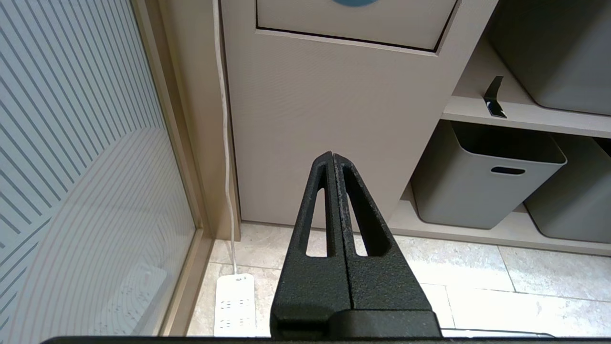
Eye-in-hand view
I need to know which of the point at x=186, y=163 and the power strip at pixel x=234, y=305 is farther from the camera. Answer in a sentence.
Of the two, the point at x=186, y=163 and the power strip at pixel x=234, y=305, the farther is the power strip at pixel x=234, y=305.
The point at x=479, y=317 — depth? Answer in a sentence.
Seen from the camera, the point at x=479, y=317 lies at a depth of 81.6 centimetres.
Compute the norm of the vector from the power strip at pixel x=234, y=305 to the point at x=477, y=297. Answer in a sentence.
The Euclidean distance from the power strip at pixel x=234, y=305 to the point at x=477, y=297 measures 65.7 centimetres.
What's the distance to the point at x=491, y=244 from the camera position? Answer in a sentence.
The point at x=491, y=244 lies at roughly 97.5 centimetres from the camera.
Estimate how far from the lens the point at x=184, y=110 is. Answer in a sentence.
The estimated depth of the point at x=184, y=110 from the camera is 58.3 centimetres.
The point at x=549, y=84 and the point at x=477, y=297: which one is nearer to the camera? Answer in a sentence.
Looking at the point at x=549, y=84 and the point at x=477, y=297, the camera sits closer to the point at x=549, y=84.
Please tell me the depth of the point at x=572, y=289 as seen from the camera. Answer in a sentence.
Looking through the camera, the point at x=572, y=289 is about 89.4 centimetres away.
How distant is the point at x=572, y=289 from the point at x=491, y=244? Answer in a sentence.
The point at x=491, y=244 and the point at x=572, y=289 sit about 23.6 centimetres from each other.
